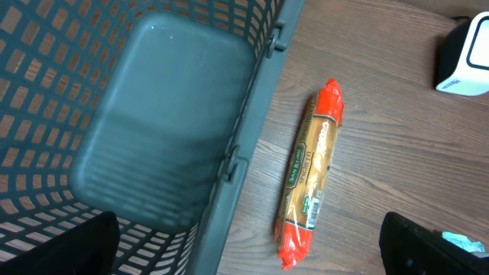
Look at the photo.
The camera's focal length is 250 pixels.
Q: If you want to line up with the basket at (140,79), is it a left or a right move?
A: Left
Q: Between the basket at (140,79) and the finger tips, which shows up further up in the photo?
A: The basket at (140,79)
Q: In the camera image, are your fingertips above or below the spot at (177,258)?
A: Above
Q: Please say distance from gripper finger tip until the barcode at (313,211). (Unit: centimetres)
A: Approximately 32.0 cm
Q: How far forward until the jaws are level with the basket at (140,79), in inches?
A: Approximately 14.6 in
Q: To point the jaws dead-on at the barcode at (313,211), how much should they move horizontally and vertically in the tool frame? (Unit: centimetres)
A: Right 10.6 cm, then down 20.0 cm
